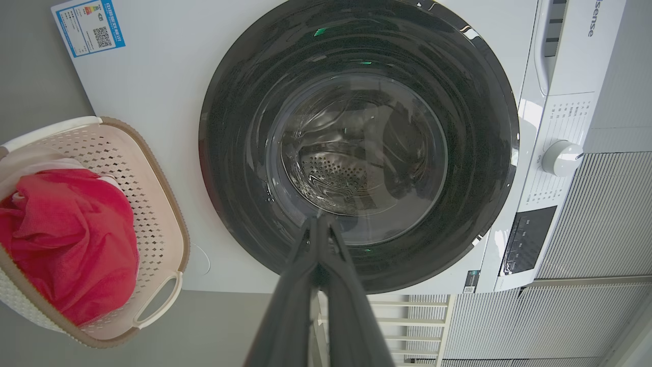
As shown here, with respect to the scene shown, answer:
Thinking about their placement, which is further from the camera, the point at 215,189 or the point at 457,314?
the point at 457,314

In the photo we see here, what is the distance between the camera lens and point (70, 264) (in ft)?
0.897

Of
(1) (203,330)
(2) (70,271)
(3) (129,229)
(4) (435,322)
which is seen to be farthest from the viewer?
(4) (435,322)

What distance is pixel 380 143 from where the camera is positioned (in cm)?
39.7

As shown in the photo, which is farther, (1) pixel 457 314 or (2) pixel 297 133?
(1) pixel 457 314

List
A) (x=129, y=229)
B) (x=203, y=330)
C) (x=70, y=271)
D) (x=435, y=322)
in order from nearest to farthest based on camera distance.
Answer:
(x=70, y=271) → (x=129, y=229) → (x=203, y=330) → (x=435, y=322)

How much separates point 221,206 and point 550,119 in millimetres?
493

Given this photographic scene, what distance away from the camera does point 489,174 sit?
331 mm

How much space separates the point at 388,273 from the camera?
16.45 inches

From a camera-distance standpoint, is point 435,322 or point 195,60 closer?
point 195,60

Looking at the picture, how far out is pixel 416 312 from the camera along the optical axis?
55.22 inches

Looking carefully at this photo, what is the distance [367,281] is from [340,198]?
0.149 meters

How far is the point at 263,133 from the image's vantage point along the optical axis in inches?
14.66

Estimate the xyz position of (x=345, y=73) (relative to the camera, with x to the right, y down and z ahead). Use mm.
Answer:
(27, -140, 332)

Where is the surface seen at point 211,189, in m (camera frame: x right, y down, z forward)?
(-0.176, 0.018, 0.385)

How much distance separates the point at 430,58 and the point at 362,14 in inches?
3.79

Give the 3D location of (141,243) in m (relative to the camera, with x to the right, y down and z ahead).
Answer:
(-0.317, 0.114, 0.423)

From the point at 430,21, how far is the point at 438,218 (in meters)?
0.273

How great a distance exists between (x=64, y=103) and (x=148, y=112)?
0.129 metres

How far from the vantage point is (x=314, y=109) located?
1.232 feet

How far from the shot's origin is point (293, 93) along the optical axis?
34.5cm

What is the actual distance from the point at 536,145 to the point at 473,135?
10.0 cm

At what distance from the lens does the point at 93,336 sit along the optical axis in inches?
11.89
